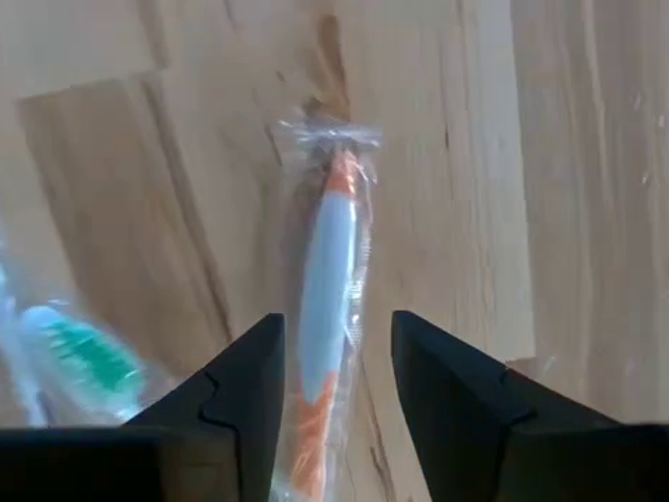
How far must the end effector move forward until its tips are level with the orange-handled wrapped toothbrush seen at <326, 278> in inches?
0.8in
